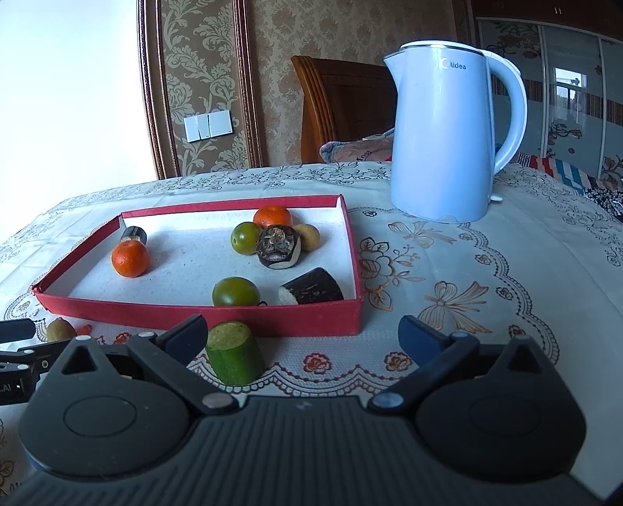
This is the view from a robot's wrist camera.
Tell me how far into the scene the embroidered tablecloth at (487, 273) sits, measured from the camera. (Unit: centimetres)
23.7

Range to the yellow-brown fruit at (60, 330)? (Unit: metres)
0.177

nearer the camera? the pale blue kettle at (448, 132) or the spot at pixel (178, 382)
spot at pixel (178, 382)

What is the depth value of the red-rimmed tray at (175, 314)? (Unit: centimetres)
19.0

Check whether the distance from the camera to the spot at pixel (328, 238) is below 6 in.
No

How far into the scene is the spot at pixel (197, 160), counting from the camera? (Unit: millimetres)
958

